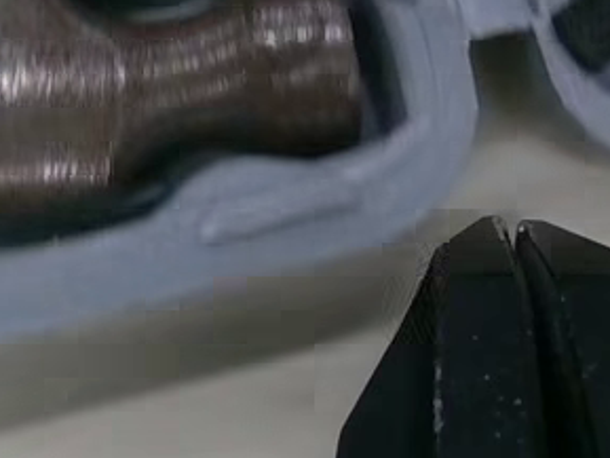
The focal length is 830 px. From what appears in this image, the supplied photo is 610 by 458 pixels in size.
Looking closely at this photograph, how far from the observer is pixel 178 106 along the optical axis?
0.087m

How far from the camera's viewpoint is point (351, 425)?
68mm

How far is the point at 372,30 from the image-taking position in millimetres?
88

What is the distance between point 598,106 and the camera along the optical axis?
86 millimetres

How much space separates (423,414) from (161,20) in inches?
2.00

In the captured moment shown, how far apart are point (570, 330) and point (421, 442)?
0.67 inches

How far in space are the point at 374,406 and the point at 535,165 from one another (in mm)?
44

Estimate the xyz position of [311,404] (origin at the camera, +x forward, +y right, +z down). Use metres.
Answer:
(0.099, 0.001, 0.020)

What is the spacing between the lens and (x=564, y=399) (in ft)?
0.215

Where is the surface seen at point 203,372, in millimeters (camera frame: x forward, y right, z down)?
(100, -11, 17)

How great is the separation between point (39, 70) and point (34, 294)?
0.022m

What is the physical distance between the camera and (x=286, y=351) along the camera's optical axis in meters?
0.100

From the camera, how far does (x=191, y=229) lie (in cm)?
8.5

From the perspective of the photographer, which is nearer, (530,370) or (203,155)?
(530,370)

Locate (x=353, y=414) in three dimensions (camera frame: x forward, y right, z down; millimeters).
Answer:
(70, 4, 15)

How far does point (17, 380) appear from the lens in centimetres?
10.0

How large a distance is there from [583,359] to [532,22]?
3.9cm

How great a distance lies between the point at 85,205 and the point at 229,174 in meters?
0.015

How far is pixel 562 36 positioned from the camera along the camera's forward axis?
0.277 feet

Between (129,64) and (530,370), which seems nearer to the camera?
(530,370)

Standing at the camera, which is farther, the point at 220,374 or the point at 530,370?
the point at 220,374
